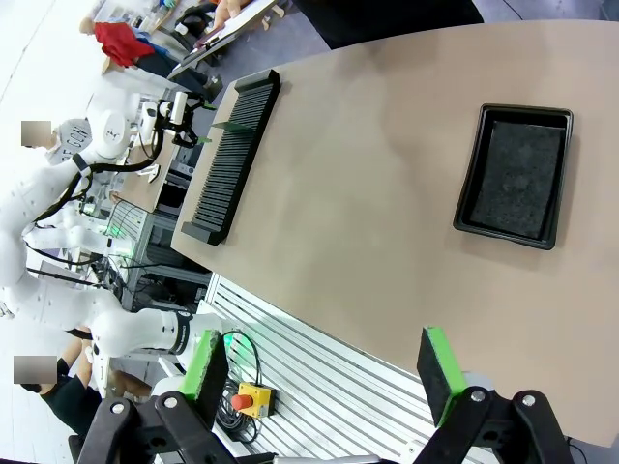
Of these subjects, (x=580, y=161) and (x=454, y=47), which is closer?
(x=580, y=161)

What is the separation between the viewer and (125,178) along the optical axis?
7.739 feet

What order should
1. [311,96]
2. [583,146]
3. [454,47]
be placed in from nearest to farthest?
1. [583,146]
2. [454,47]
3. [311,96]

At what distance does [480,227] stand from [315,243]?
307 mm

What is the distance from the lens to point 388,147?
1.875ft

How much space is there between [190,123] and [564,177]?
81.3 cm

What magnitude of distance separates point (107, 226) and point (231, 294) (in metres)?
1.90

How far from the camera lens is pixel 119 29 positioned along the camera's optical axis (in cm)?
241.2

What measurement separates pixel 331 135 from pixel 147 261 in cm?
169.8

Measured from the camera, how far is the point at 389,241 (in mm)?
527

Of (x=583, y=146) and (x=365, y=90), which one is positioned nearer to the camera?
(x=583, y=146)

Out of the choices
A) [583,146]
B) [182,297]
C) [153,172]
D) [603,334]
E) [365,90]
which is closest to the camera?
[603,334]

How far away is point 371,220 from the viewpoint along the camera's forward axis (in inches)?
22.01

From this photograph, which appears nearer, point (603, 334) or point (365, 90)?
point (603, 334)

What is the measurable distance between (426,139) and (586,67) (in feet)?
0.96

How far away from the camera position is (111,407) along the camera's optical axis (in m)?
0.08

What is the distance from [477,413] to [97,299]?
918 mm

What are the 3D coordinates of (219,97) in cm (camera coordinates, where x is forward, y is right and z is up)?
(341.8, -97.5, 150.4)

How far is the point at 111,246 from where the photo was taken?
5.742 ft

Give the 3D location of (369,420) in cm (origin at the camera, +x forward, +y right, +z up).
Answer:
(62.0, 11.7, -36.0)

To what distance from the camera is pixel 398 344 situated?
0.47m

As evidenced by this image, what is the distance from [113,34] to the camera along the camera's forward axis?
93.15 inches

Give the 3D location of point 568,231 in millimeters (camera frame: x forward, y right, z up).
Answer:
(341, 312, 8)
